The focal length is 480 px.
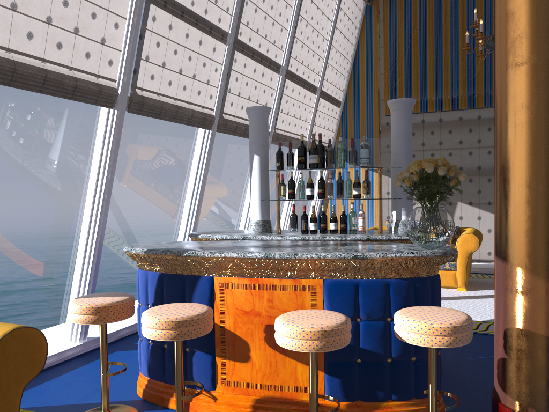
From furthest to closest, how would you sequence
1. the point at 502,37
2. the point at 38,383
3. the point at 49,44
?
1. the point at 38,383
2. the point at 49,44
3. the point at 502,37

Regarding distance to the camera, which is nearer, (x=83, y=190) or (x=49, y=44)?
(x=49, y=44)

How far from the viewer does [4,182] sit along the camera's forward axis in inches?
836

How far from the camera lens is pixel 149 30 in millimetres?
4170

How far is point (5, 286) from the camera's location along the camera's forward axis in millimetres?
21674

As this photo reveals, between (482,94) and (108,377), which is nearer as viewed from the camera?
(108,377)

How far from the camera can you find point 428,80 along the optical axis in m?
8.67

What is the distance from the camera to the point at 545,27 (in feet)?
8.29

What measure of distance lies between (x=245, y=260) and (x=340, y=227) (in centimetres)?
137

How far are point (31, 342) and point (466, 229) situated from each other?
6570 mm

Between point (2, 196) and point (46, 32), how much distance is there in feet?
68.9

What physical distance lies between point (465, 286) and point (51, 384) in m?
5.29

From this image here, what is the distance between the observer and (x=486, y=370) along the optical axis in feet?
12.3

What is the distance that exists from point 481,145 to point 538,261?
6.46m

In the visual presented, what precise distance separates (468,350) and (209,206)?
24.8 metres

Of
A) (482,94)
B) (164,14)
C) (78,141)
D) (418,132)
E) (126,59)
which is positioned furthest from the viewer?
(78,141)

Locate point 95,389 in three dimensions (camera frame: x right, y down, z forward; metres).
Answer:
(-1.40, 1.32, 3.51)

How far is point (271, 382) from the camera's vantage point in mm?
2939

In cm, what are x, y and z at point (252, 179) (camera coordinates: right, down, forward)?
(-29, -28, 427)

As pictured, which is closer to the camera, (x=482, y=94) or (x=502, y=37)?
(x=502, y=37)

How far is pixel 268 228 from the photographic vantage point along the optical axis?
168 inches

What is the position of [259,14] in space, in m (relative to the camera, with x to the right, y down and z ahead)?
(-0.31, -2.37, 5.76)

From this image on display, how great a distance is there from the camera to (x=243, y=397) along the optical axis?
2980 mm
